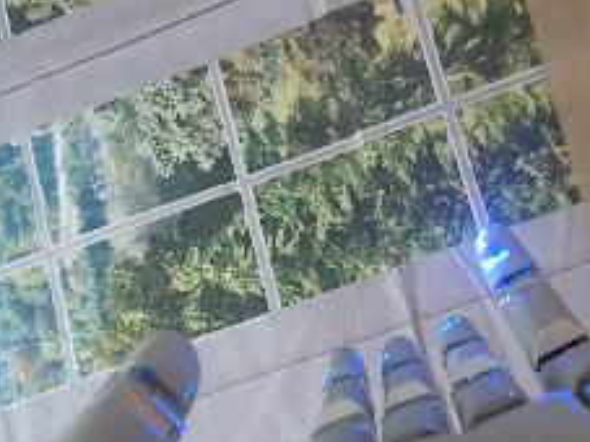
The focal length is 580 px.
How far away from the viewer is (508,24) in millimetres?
519

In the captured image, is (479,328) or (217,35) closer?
(479,328)

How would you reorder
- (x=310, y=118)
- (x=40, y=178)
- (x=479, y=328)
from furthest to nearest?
(x=40, y=178) → (x=310, y=118) → (x=479, y=328)

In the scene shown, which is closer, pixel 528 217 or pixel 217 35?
pixel 528 217

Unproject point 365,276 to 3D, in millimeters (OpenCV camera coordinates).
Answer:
(65, 46, 508)

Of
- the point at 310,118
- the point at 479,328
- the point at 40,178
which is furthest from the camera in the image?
the point at 40,178

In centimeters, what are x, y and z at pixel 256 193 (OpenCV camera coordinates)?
(-3.0, -2.0, 55.3)

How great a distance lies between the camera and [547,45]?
472mm

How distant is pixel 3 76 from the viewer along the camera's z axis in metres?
0.650

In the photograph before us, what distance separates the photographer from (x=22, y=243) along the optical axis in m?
0.604

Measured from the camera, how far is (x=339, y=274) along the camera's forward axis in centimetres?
51.5

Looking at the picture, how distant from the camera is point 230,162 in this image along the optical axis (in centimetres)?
56.6

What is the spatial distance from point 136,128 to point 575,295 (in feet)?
1.404

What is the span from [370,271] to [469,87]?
176 mm

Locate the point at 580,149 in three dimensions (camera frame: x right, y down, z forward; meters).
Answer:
(0.230, -0.053, 0.443)

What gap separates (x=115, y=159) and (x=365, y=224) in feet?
0.809

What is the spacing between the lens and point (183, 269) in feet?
1.821

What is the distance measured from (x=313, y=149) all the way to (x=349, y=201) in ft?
0.187

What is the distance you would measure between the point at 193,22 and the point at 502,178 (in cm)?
32.6

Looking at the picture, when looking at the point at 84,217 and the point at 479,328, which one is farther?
the point at 84,217

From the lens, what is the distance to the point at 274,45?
1.896ft

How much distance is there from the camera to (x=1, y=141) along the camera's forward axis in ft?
2.082

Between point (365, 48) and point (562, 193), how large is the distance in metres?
0.217
